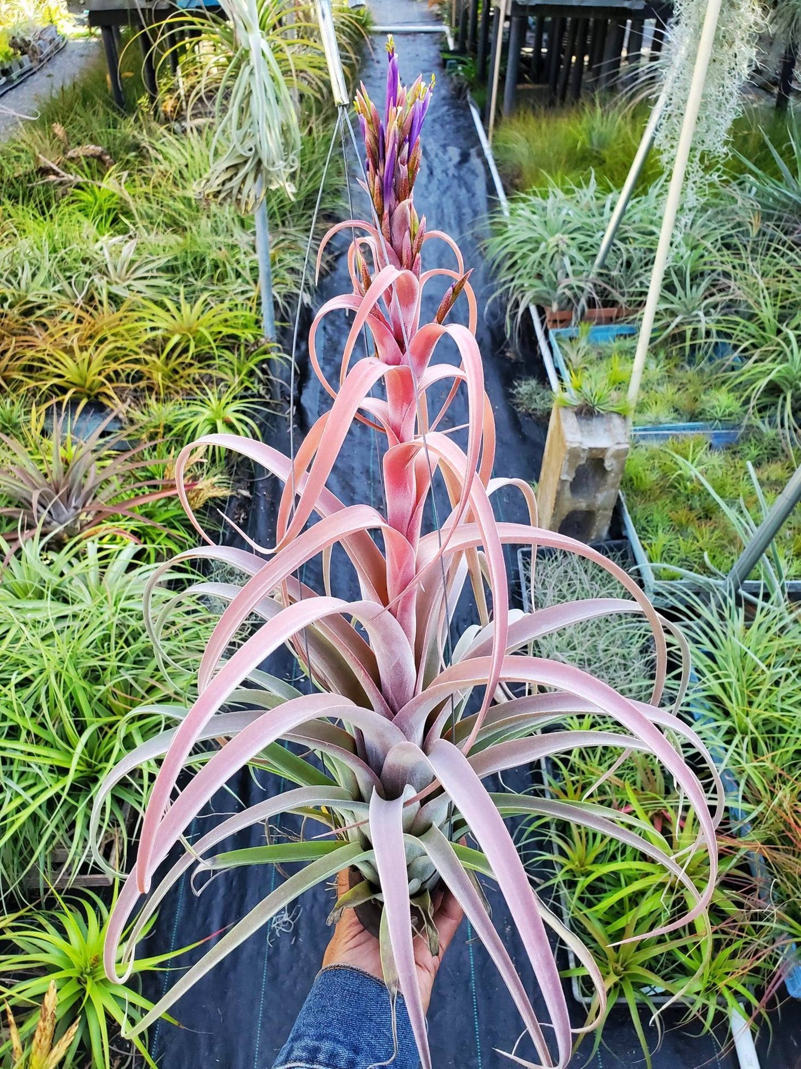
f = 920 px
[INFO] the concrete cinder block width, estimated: 0.2 m
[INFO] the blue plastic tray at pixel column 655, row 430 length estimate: 0.7 m
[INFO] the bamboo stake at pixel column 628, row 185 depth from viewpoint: 3.1 m
